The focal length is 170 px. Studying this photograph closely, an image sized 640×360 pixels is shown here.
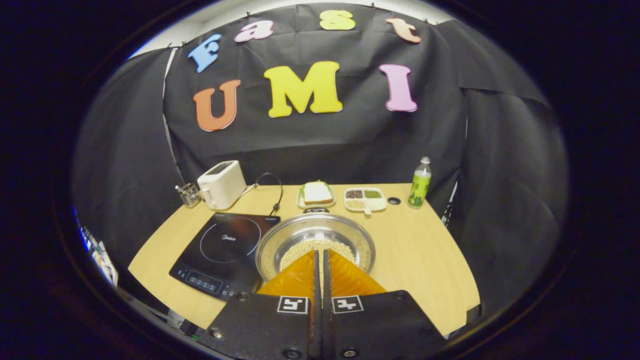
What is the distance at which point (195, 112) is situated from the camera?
66.3 cm

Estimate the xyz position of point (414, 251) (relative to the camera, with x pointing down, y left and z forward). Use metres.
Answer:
(0.223, -0.267, 0.373)

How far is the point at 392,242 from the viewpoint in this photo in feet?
1.386

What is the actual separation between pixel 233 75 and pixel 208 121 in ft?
1.019

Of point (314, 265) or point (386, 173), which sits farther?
point (386, 173)

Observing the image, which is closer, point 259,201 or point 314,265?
point 314,265

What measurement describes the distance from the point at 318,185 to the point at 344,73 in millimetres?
622

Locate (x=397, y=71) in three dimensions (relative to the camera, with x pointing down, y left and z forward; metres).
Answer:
(-0.617, -0.386, 0.597)

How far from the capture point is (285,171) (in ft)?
2.876

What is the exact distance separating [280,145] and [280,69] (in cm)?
45.4

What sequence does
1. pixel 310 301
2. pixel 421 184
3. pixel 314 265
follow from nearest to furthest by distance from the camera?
pixel 310 301, pixel 314 265, pixel 421 184

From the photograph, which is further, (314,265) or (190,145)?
(190,145)

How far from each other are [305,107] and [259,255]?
718mm

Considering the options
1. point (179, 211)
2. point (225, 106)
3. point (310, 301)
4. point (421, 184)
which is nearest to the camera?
point (310, 301)

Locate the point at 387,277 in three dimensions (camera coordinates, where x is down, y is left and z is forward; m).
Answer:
(0.265, -0.166, 0.315)

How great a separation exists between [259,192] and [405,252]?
0.652m

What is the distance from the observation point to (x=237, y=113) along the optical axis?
0.718m

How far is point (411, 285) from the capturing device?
275 millimetres

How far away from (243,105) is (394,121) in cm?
76.3

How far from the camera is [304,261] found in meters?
0.119

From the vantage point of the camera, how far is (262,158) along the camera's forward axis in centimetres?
83.8

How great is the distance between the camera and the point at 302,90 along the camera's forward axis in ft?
2.261

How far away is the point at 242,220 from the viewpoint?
476 mm
